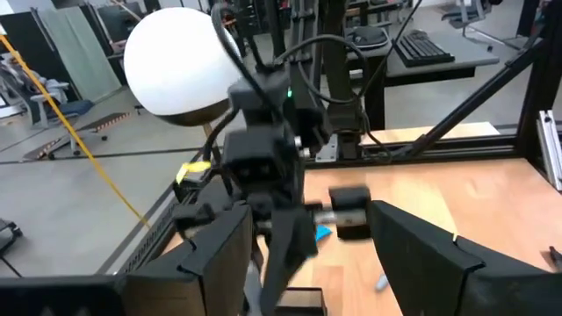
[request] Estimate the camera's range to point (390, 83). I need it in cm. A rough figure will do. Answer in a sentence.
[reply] Point (390, 83) is at a depth of 111 cm.
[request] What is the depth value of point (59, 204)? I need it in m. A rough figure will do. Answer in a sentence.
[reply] In this image, the depth of point (59, 204) is roughly 2.67 m.
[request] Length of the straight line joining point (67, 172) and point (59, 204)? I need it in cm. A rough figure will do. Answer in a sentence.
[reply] The real-world distance between point (67, 172) and point (59, 204) is approximately 79 cm.
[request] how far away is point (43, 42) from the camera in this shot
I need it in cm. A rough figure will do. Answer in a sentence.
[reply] The z-distance from the camera to point (43, 42) is 451 cm.
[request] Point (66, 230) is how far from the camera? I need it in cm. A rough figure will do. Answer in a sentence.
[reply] Relative to the camera, point (66, 230) sits at a depth of 229 cm.
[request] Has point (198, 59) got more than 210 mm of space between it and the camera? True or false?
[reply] True.
